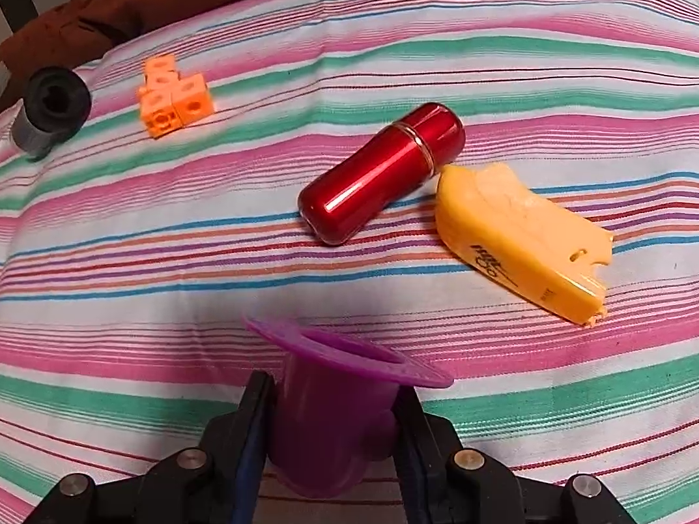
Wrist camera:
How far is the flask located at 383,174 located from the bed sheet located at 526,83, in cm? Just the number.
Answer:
10.3
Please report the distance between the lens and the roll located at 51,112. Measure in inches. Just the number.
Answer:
8.7
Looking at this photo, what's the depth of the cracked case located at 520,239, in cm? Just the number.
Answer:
11.4
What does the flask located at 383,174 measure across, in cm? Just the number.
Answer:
2.4
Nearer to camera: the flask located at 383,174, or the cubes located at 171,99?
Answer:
flask
